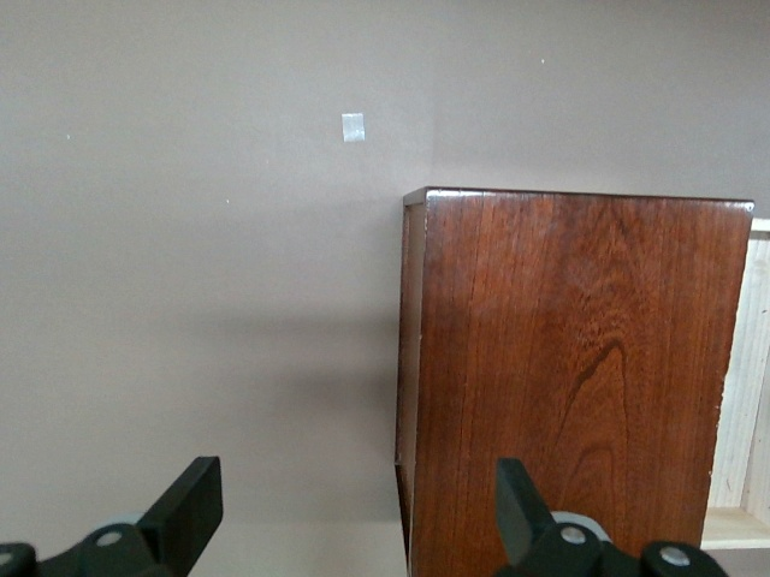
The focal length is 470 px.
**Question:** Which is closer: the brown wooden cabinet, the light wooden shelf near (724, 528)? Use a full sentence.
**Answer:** Of the brown wooden cabinet and the light wooden shelf near (724, 528), the shallower in depth is the brown wooden cabinet.

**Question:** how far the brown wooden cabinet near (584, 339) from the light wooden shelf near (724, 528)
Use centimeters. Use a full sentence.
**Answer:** Between the brown wooden cabinet near (584, 339) and the light wooden shelf near (724, 528), the distance is 30.0 cm.

